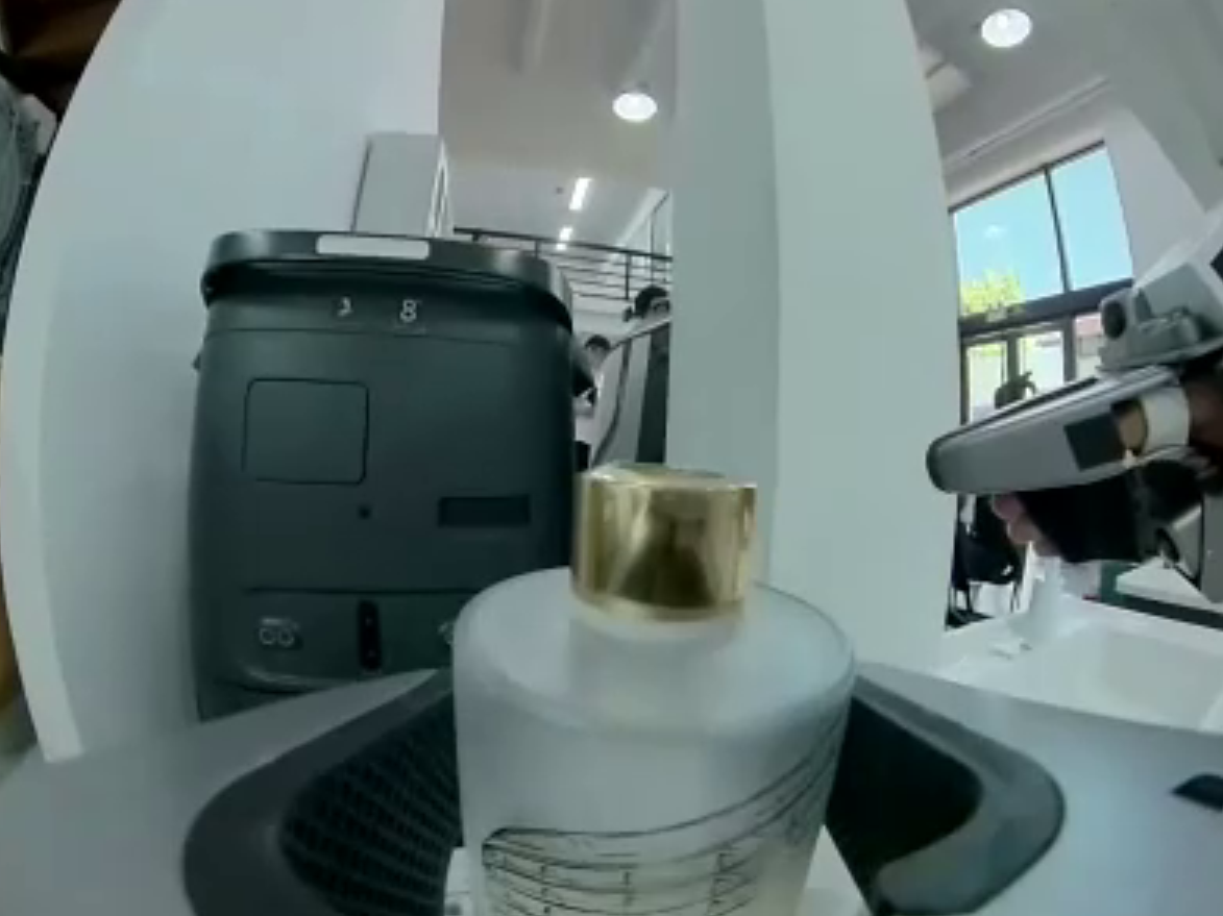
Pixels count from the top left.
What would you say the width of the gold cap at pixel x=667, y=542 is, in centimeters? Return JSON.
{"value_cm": 3.3}
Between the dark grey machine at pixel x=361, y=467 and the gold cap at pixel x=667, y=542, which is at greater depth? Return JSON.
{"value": "dark grey machine"}
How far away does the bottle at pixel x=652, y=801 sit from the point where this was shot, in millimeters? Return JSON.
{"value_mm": 72}
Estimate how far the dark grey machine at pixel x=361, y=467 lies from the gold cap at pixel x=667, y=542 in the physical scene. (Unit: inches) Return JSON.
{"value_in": 21.0}
